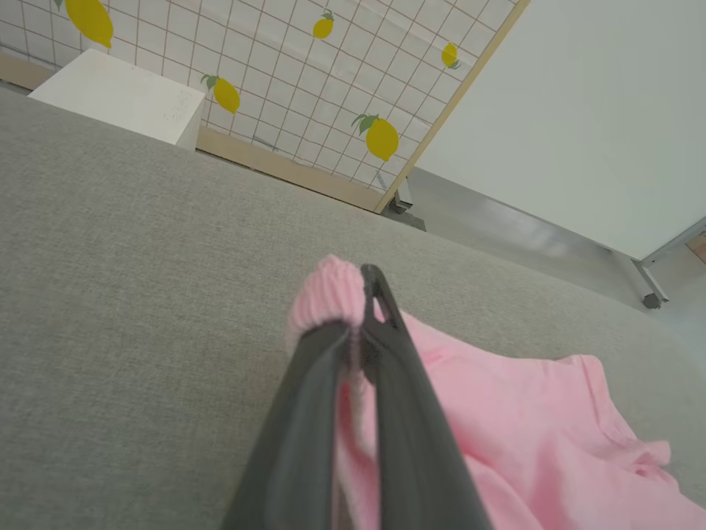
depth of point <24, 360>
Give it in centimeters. 14.4 cm
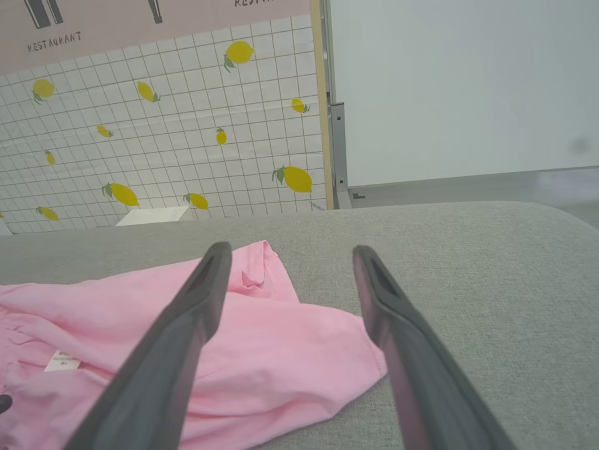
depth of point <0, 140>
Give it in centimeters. 91.3 cm
